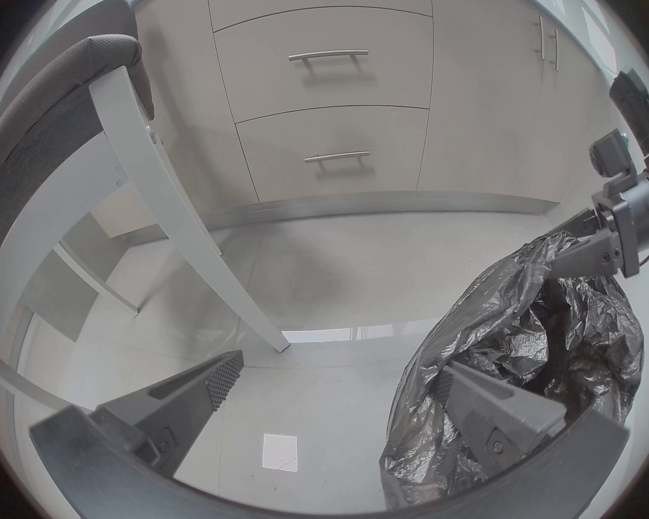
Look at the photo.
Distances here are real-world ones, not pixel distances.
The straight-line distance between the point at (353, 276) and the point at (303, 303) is 0.14 metres.
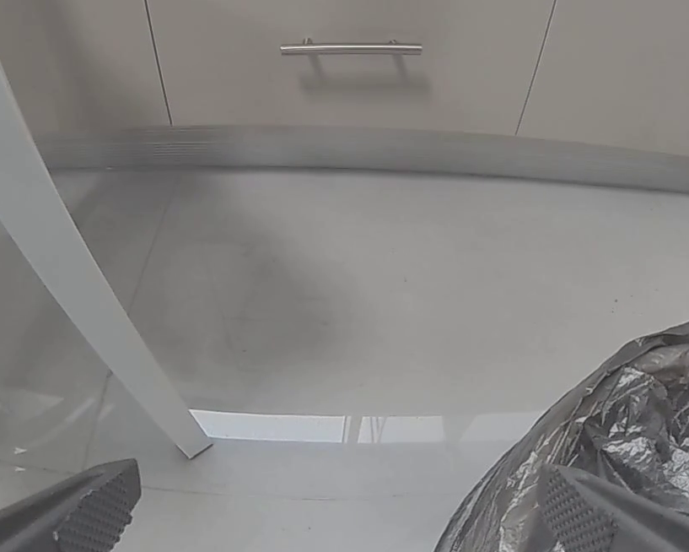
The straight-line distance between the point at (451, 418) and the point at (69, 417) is 0.38 metres.
